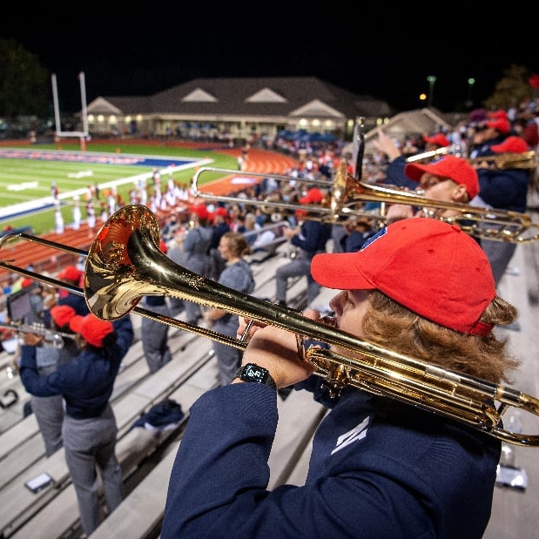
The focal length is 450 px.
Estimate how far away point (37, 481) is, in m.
4.059
